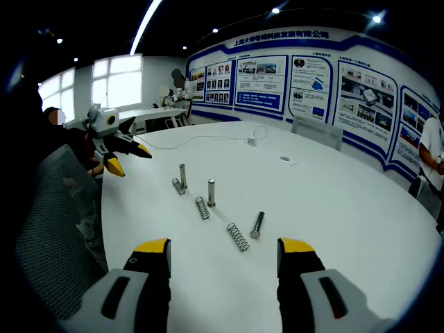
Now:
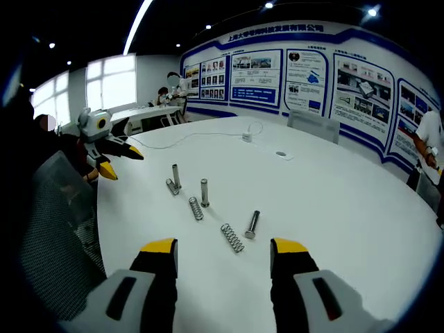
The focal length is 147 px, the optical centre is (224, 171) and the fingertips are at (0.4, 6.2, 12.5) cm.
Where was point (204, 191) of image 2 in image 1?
[211, 191]
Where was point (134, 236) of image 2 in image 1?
[138, 233]
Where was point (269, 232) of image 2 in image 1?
[273, 232]
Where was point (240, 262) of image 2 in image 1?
[244, 261]
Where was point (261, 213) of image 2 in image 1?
[266, 214]
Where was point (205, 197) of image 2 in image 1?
[211, 197]
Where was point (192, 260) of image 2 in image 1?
[197, 258]
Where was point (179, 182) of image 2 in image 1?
[185, 182]
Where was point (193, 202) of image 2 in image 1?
[199, 202]
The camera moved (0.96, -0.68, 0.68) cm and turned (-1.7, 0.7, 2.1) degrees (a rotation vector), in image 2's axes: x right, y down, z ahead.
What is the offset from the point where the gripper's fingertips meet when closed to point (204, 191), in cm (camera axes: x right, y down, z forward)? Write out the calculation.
Match in image 1: (211, 191)
Lens distortion: small
Corrected for the turn = (211, 191) rotated by (1.7, -0.7, -2.1) degrees = (210, 187)
Disparity in x = 210 − 204 = 6 px, too small to triangulate
Depth by eye ≈ 26.0 cm
Right of the camera ≈ -3.7 cm
Down from the camera ≈ 3.6 cm
From the fingertips = (right, down, depth) − fingertips = (-3.7, 3.6, 26.0) − (0.4, 6.2, 12.5) = (-4.1, -2.6, 13.5) cm
If I closed now, would that point be between the fingertips? no
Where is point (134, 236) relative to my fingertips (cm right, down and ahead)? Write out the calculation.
Match in image 1: (138, 233)
Lens distortion: too large to triangulate
Depth by eye ≈ 19.7 cm
Right of the camera ≈ -15.5 cm
Down from the camera ≈ 11.2 cm
From the fingertips = (right, down, depth) − fingertips = (-15.5, 11.2, 19.7) − (0.4, 6.2, 12.5) = (-15.9, 5.0, 7.2) cm
If I closed now, would that point be between the fingertips? no
